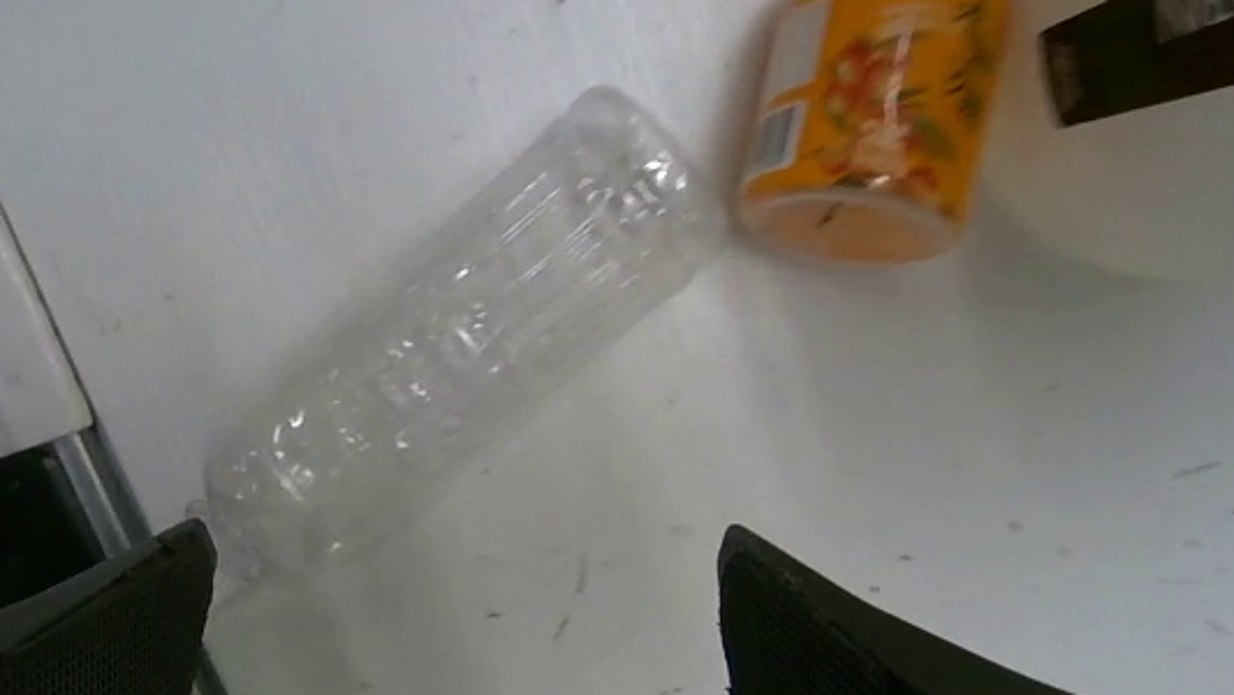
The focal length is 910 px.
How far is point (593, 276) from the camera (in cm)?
31.5
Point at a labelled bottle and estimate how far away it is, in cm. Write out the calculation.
Location: (883, 68)
Edges: (777, 37), (995, 83)
Size in the image = √((995 − 777)² + (83 − 37)²) = 223 px
Real size ≈ 6.1 cm
Depth = focal length × real size / size in the image = 910 × 6.1 / 223 = 24.9 cm
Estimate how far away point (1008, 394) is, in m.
0.325
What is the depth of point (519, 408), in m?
0.324
